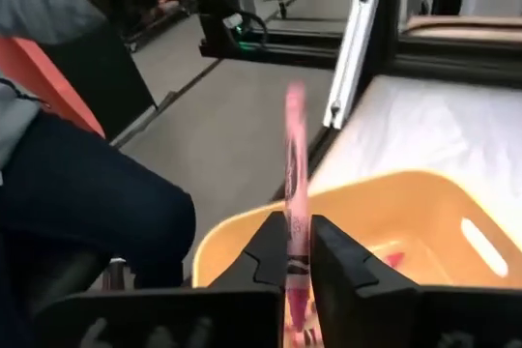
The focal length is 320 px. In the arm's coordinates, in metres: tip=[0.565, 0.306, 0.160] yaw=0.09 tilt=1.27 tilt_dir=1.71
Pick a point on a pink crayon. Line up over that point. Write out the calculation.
Pink crayon: pixel (294, 174)
Spot straight below the gripper: (298, 228)
Offset right in the image ≈ 0.001 m
Offset up in the image ≈ 0.010 m
Image right, in the arm's axes = (cos(yaw), sin(yaw)) = (cos(0.09), sin(0.09)) = (0.996, 0.090)
Image up, in the arm's axes = (-sin(yaw), cos(yaw)) = (-0.090, 0.996)
Move = offset right × image right + offset up × image up = 0.001 × (0.996, 0.090) + 0.010 × (-0.090, 0.996) = (0.000, 0.010) m
New position = tip + move = (0.565, 0.306) + (0.000, 0.010) = (0.565, 0.316) m
Distance to move = √(0.000² + 0.010²) = 0.010 m
Already lined up (within 0.02 m)? 0.010 < 0.02, so yes
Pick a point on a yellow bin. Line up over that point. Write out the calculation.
Yellow bin: pixel (411, 209)
Spot straight below the gripper: (298, 228)
Offset right in the image ≈ 0.068 m
Offset up in the image ≈ 0.066 m
Image right, in the arm's axes = (cos(yaw), sin(yaw)) = (cos(0.09), sin(0.09)) = (0.996, 0.090)
Image up, in the arm's axes = (-sin(yaw), cos(yaw)) = (-0.090, 0.996)
Move = offset right × image right + offset up × image up = 0.068 × (0.996, 0.090) + 0.066 × (-0.090, 0.996) = (0.062, 0.072) m
New position = tip + move = (0.565, 0.306) + (0.062, 0.072) = (0.627, 0.378) m
Distance to move = √(0.062² + 0.072²) = 0.095 m
Already lined up (within 0.02 m)? 0.095 ≥ 0.02, so no
